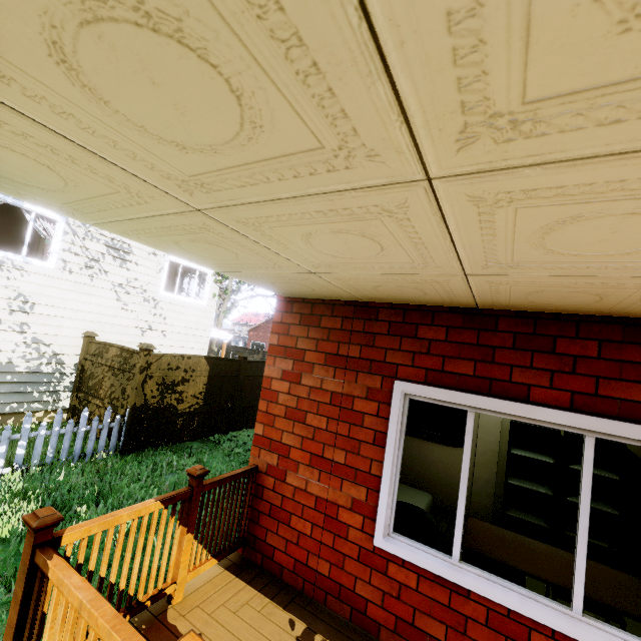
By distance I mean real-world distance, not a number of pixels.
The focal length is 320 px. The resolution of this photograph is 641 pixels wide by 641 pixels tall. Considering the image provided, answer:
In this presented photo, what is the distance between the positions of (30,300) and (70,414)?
315 cm

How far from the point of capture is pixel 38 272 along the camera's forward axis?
8148 millimetres

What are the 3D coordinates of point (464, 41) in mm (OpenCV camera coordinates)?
(235, -456, 524)

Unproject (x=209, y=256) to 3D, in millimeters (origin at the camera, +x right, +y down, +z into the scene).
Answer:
(-788, -453, 2281)

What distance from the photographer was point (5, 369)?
777cm

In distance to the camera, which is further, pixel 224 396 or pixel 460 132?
pixel 224 396

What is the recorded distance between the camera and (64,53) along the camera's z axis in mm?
673

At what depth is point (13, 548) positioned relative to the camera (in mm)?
4055

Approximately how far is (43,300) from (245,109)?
33.7ft

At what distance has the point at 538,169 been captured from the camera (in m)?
0.81

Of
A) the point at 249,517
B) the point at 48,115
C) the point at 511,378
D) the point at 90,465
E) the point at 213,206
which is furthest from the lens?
the point at 90,465

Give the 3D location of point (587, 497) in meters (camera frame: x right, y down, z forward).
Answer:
(1.78, 1.18, 2.14)

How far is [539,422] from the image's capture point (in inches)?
91.7

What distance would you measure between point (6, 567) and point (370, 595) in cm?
428

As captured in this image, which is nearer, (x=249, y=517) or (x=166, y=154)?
(x=166, y=154)

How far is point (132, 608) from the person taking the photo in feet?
7.76

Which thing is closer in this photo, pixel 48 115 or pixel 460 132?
pixel 460 132

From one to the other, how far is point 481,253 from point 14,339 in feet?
34.3

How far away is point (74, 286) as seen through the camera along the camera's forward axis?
29.0ft

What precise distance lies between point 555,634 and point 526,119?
3.09m

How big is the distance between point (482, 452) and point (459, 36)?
5547 millimetres

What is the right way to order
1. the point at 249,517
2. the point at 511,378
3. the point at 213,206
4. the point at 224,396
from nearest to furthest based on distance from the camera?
1. the point at 213,206
2. the point at 511,378
3. the point at 249,517
4. the point at 224,396

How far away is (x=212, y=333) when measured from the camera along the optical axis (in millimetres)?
15680
